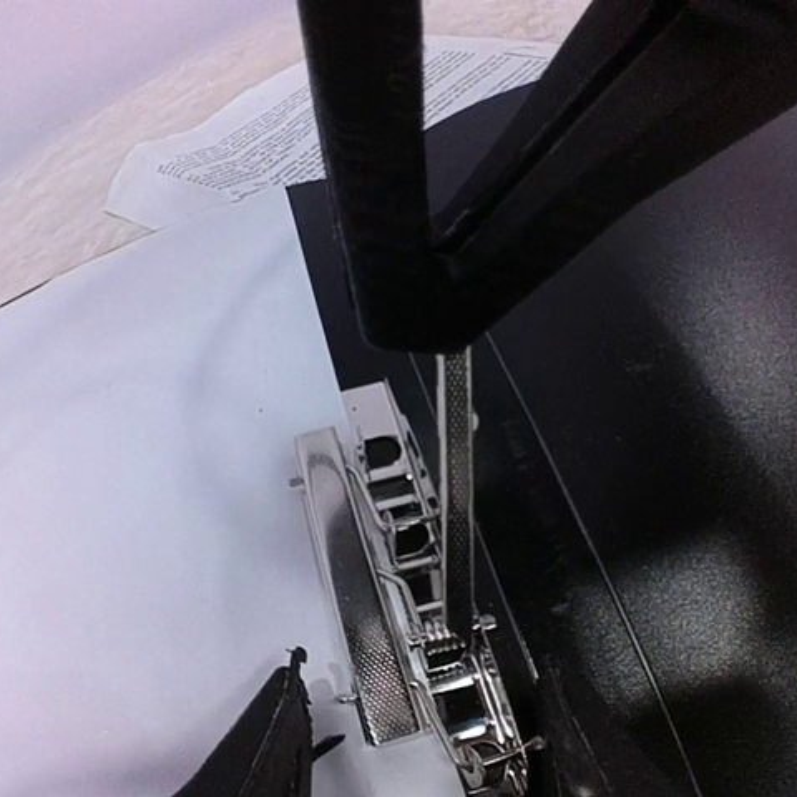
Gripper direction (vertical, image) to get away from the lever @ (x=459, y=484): down.
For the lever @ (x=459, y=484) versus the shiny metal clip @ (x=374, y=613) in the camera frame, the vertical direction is up.
